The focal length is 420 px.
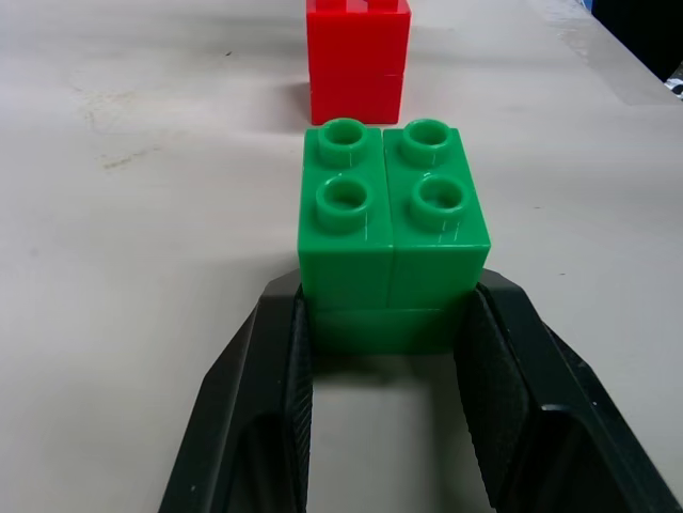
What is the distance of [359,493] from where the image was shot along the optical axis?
0.079 meters

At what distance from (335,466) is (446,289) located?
0.041m

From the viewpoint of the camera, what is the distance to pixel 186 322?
0.337ft

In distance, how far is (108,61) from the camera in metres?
0.189

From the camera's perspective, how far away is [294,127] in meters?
0.160

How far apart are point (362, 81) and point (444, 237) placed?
93mm

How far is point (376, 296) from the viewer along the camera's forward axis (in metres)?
0.082

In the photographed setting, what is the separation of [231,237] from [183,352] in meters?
0.038

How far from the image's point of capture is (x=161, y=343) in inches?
3.92

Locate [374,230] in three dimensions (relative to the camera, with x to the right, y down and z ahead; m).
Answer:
(0.005, -0.005, 0.075)

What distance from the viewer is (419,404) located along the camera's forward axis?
0.286 feet

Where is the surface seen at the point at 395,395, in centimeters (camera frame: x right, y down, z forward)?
(1.1, 3.0, 8.8)

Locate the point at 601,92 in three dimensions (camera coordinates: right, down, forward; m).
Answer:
(0.116, -0.074, 0.186)

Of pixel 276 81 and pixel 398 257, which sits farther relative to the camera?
pixel 276 81

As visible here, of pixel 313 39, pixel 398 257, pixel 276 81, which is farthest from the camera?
pixel 276 81

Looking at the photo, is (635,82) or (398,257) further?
(635,82)

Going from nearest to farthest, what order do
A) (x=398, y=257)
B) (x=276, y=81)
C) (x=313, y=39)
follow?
(x=398, y=257), (x=313, y=39), (x=276, y=81)

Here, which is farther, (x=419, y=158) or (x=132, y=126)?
(x=132, y=126)

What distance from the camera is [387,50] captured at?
0.453ft

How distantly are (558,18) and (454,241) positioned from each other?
0.785 ft

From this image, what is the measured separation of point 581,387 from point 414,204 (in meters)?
0.039

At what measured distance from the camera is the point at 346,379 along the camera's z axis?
0.294ft

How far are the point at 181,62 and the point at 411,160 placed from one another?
15.2cm
